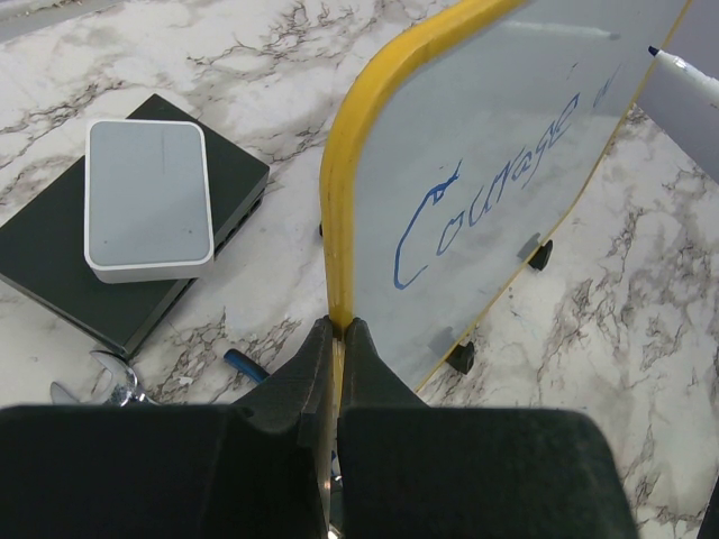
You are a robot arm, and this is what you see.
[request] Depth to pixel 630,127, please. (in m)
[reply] Roughly 0.569m.
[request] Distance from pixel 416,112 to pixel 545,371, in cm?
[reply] Roughly 35.2cm.
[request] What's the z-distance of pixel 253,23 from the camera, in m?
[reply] Roughly 0.432m.
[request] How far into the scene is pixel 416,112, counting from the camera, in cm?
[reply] Roughly 10.3cm.
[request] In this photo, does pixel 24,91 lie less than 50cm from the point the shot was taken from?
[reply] Yep.
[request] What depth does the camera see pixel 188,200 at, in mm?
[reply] Roughly 274mm.
